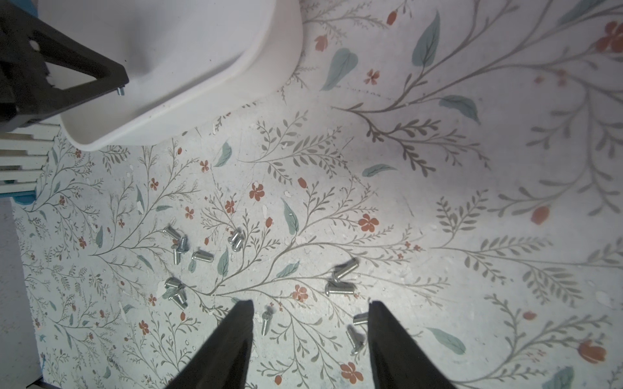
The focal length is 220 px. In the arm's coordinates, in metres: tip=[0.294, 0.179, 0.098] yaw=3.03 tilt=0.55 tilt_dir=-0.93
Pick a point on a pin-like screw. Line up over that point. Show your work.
Pin-like screw: pixel (267, 315)
Where the gripper would land: (353, 249)
Offset right in the picture ≈ -0.081 m
Offset up in the picture ≈ -0.070 m
Picture right, in the arm's axes = (cos(yaw), sin(yaw)) = (cos(3.03), sin(3.03)) = (-0.994, 0.111)
Picture up, in the arm's axes = (-sin(yaw), cos(yaw)) = (-0.111, -0.994)
Move = offset right * picture right + offset up * picture up = -0.081 * (-0.994, 0.111) + (-0.070) * (-0.111, -0.994) = (0.088, 0.061) m
Goal = tip + move = (0.294, 0.179) + (0.088, 0.061) = (0.382, 0.240) m
Distance to move = sqrt(0.088^2 + 0.061^2) = 0.107 m
Already lined up (within 0.02 m)? 0.107 >= 0.02, so no
